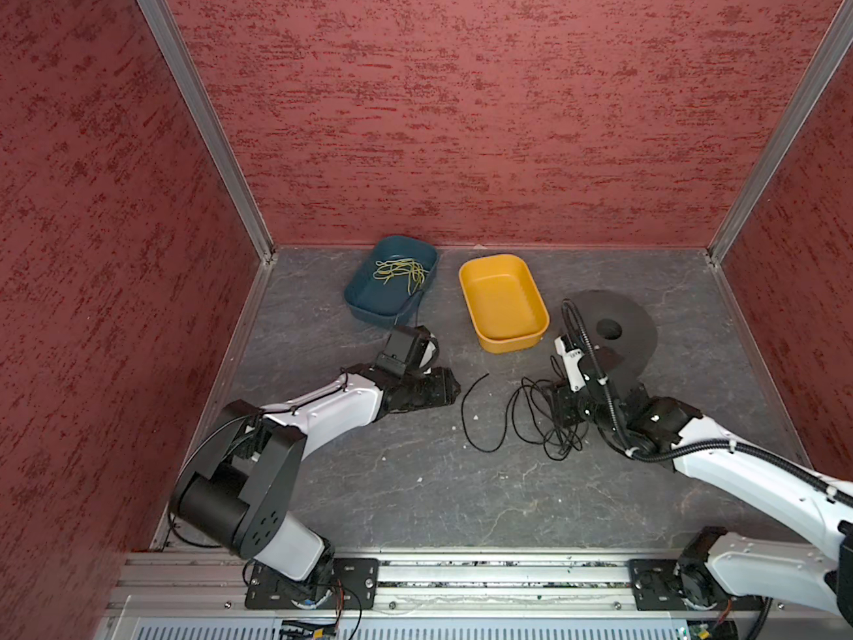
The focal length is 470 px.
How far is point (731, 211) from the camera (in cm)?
116.3
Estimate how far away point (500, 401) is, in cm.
96.9
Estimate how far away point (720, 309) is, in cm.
113.2
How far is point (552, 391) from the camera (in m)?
0.750
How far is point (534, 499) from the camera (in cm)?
84.5
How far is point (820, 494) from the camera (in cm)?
45.9
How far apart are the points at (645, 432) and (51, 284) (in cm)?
80.6
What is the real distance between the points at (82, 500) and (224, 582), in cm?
25.1
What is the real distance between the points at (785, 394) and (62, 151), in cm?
135.3
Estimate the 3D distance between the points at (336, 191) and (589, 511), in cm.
87.5
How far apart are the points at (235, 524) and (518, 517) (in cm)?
52.4
